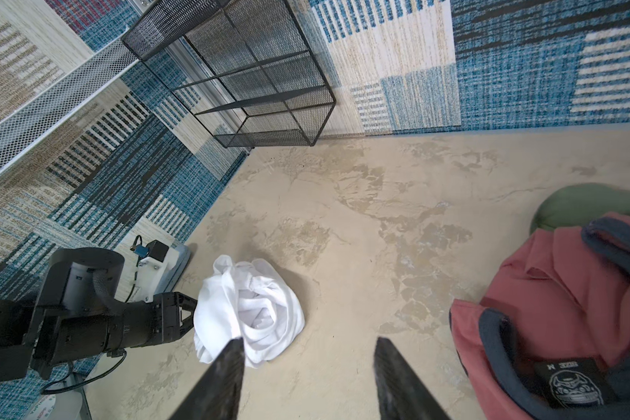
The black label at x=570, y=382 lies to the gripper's right.
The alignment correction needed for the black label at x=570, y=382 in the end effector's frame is 188mm to the right and 99mm down.
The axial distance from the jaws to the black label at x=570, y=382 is 48mm.
